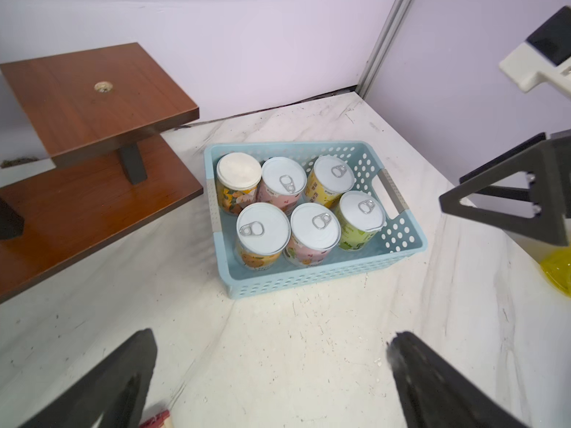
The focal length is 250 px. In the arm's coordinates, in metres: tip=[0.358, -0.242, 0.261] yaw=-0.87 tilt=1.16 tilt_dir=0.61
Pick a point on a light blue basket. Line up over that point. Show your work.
Light blue basket: pixel (397, 241)
Spot straight below the gripper: (234, 394)
Gap right in the image ≈ 0.239 m
Gap up in the image ≈ 0.186 m
Image right, in the arm's axes = (cos(yaw), sin(yaw)) = (cos(-0.87), sin(-0.87)) = (0.645, -0.764)
Image up, in the arm's axes = (-sin(yaw), cos(yaw)) = (0.764, 0.645)
Move = gap right × image right + gap up × image up = 0.239 × (0.645, -0.764) + 0.186 × (0.764, 0.645) = (0.296, -0.063) m
New position = tip + move = (0.358, -0.242) + (0.296, -0.063) = (0.654, -0.305) m
Distance to move = √(0.296² + (-0.063)²) = 0.303 m
Lined up before moving (within 0.02 m)? 0.303 ≥ 0.02, so no
